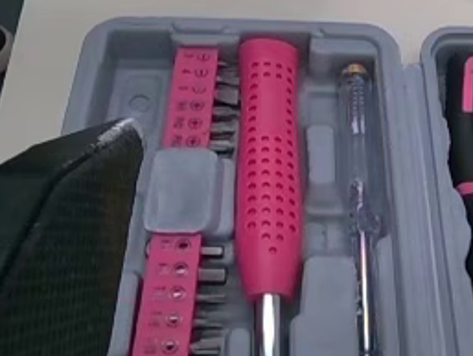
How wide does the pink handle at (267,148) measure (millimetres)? 21 millimetres.
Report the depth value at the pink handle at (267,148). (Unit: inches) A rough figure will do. 10 inches.
